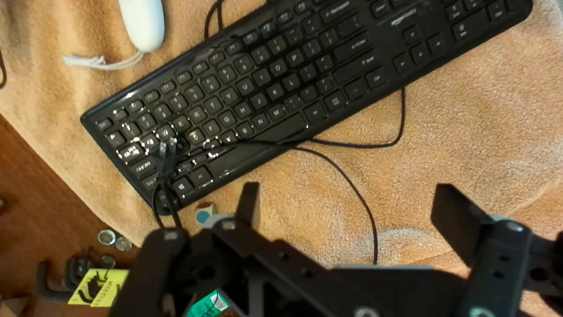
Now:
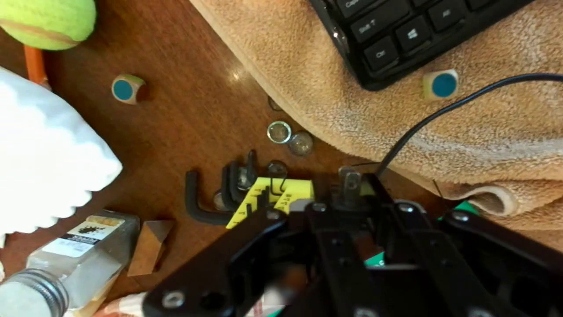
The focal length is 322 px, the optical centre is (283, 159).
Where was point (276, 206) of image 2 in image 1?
[101, 289]
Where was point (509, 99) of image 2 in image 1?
hidden
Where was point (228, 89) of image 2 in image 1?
[69, 207]
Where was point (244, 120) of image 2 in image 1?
[82, 227]
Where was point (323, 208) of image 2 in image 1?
on the gripper
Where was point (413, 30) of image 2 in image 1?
[181, 185]
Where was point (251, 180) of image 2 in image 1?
[85, 270]
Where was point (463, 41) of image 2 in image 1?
[214, 190]
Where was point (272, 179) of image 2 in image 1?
[98, 271]
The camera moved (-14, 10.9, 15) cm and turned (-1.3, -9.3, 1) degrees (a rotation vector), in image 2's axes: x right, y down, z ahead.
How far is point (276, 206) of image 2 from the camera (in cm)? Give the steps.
Same point in image 1: (101, 289)
Lens distortion: small
With the camera's turn undone = (101, 289) rotated by (1.3, 9.3, -1) degrees = (168, 274)
Parallax in x = 168 − 276 = -108 px
Pixels from centre = 168 − 283 = -115 px
Depth = (focal length × move right − pixels from centre × move ahead) ÷ parallax = (322 × (-14) − (-115) × 15) ÷ (-108) = (-4508 − (-1725)) ÷ (-108) = -2783 ÷ (-108) = 25.8 cm
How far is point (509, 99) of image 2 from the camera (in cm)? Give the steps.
Same point in image 1: hidden, so can't triangulate
Depth ≈ 23.6 cm
